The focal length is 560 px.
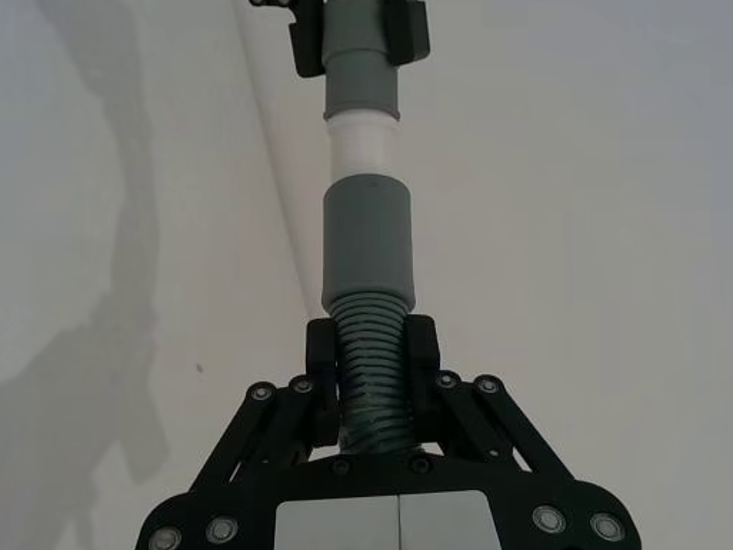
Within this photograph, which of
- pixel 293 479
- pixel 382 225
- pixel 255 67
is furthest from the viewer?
pixel 255 67

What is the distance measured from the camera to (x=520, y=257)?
0.460 m

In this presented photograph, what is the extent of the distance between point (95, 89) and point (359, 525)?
0.820ft

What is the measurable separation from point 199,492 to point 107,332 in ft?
0.485

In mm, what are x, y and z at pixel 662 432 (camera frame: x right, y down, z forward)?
(221, 117, 422)

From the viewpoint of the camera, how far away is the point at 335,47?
0.608 feet

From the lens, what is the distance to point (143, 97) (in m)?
0.298

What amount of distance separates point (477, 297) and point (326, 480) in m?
0.371

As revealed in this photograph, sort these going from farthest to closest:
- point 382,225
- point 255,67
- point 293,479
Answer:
1. point 255,67
2. point 382,225
3. point 293,479

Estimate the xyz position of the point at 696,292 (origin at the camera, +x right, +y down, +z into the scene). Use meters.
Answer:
(0.247, 0.013, 0.425)

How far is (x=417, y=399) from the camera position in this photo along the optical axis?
0.148m

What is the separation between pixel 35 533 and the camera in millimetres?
189

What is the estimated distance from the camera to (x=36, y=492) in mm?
193

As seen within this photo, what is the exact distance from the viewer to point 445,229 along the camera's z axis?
19.09 inches

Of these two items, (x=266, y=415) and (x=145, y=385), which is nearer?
(x=266, y=415)

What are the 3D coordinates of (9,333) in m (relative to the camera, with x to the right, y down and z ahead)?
(-0.129, 0.021, 0.196)

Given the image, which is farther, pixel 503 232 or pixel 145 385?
pixel 503 232

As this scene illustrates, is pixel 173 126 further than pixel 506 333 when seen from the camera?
No

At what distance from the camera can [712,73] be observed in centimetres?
43.8

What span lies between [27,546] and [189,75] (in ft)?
0.875

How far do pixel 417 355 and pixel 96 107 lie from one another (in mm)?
209

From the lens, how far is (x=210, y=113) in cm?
35.2

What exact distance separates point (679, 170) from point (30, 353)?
1.456 feet
